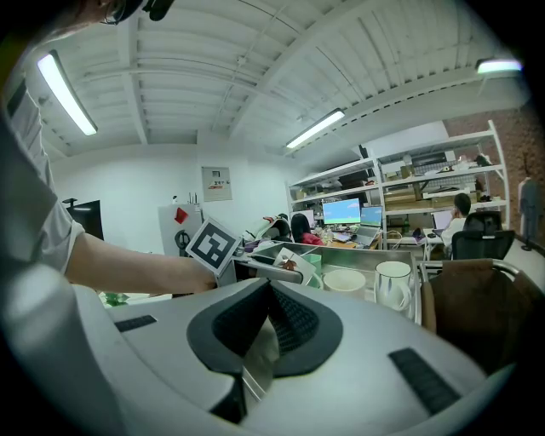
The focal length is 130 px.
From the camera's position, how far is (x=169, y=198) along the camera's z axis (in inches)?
67.15

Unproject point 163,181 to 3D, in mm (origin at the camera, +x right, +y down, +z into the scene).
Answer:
(-1669, -562, 1648)

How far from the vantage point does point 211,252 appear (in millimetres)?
173

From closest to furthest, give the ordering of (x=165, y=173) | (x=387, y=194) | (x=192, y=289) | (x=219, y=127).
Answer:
(x=192, y=289)
(x=387, y=194)
(x=165, y=173)
(x=219, y=127)

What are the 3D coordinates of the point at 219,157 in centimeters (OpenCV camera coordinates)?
(-85.5, -102.0, 200.7)

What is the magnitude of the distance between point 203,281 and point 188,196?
211.3 centimetres

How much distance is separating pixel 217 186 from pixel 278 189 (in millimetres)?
1447

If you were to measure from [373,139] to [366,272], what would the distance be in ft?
9.731

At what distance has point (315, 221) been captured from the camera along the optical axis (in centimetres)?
213.6

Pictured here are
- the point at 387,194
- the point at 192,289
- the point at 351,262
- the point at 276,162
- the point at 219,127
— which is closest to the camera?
the point at 192,289

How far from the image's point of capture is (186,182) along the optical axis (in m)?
1.859

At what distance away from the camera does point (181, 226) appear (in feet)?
4.471

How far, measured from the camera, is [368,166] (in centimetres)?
186.8

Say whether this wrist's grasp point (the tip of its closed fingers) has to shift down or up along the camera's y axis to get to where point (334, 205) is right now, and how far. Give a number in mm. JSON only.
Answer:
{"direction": "up", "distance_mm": 234}

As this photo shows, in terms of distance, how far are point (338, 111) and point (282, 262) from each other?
2.027m

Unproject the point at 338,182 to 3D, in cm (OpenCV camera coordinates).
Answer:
(214.1, -107.7, 362.2)

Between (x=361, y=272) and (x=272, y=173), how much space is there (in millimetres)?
2803

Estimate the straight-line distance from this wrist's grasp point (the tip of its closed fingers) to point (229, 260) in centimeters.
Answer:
8.5

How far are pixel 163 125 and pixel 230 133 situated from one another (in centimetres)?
114.9

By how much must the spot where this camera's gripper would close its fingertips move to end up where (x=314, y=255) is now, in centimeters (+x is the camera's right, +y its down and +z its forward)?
(14.8, 6.7, 27.2)

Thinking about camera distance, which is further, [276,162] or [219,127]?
[276,162]

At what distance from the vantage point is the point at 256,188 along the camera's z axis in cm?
259.5

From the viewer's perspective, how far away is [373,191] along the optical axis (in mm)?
2666

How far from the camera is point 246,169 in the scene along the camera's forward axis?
7.533ft

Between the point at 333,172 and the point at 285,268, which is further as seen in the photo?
the point at 333,172

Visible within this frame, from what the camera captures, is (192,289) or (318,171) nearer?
(192,289)

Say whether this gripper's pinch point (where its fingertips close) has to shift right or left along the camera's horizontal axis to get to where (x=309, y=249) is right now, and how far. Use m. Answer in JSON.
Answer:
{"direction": "right", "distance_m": 0.183}
